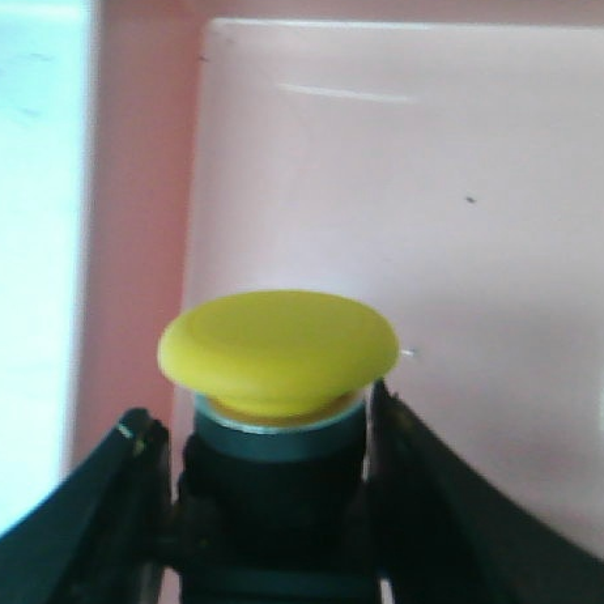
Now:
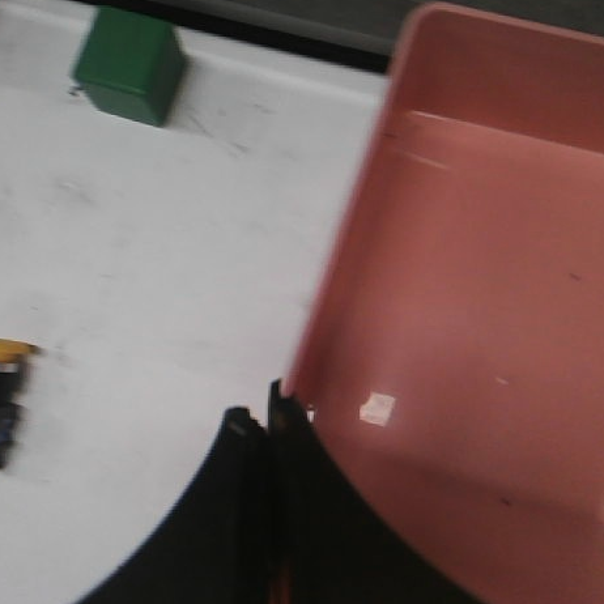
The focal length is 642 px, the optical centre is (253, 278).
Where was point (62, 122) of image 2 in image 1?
out of view
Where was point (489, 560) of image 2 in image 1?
hidden
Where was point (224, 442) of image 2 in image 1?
on the gripper
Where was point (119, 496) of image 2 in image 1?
out of view
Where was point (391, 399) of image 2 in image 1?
hidden
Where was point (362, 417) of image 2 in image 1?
hidden
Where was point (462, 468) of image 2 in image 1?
hidden
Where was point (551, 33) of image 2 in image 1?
out of view
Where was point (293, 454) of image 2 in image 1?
on the gripper
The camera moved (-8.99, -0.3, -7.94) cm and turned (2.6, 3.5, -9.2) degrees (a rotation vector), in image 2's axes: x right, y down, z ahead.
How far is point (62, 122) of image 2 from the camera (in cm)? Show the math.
Match in image 1: out of view, so can't triangulate
Depth by eye ≈ 42.7 cm
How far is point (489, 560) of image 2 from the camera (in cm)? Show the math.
Match in image 1: hidden, so can't triangulate
Depth by eye ≈ 35.5 cm
